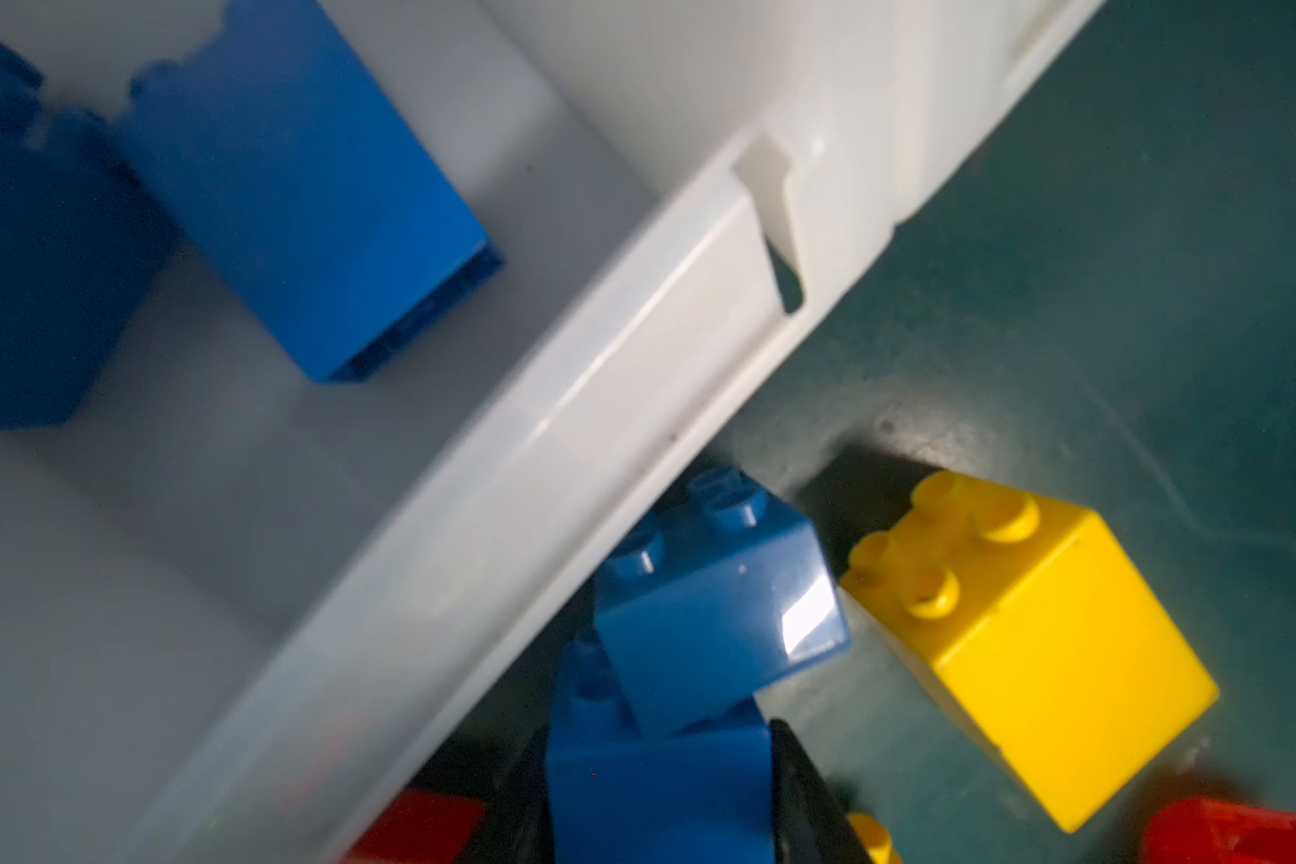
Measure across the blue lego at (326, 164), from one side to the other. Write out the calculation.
True span ≈ 3.1 cm
Opposite edges: (209, 260), (395, 109)
Span in pixels = √((395 - 209)² + (260 - 109)²) = 240 px
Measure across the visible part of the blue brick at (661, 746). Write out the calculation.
True span ≈ 3.2 cm
Opposite edges: (548, 746), (770, 746)
Span in pixels = 770 - 548 = 222 px
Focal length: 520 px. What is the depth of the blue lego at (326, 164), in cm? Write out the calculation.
Distance = focal length · true span / span in pixels = 520 · 3.1 / 240 = 6.7 cm
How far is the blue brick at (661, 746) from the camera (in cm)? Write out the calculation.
Distance = focal length · true span / span in pixels = 520 · 3.2 / 222 = 7.5 cm
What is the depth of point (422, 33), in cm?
8.3
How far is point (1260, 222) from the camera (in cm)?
10.5
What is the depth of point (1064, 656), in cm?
7.8
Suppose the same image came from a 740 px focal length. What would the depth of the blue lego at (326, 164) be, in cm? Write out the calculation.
Distance = focal length · true span / span in pixels = 740 · 3.1 / 240 = 9.6 cm
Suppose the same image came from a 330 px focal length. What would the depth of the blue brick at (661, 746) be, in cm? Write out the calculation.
Distance = focal length · true span / span in pixels = 330 · 3.2 / 222 = 4.8 cm
